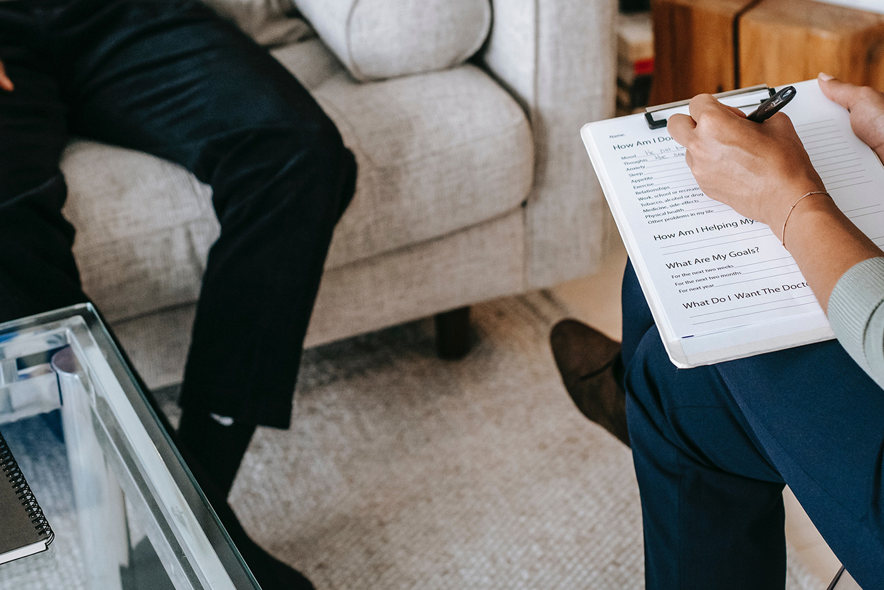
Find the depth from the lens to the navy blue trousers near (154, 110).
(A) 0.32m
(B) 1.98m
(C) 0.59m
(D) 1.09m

(B) 1.98m

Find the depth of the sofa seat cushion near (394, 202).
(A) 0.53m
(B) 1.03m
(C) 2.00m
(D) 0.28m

(C) 2.00m

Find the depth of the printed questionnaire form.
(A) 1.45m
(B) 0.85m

(A) 1.45m

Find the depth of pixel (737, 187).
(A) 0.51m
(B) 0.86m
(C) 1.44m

(C) 1.44m

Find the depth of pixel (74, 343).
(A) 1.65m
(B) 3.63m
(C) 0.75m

(A) 1.65m

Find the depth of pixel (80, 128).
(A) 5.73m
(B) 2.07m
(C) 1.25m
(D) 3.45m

(B) 2.07m

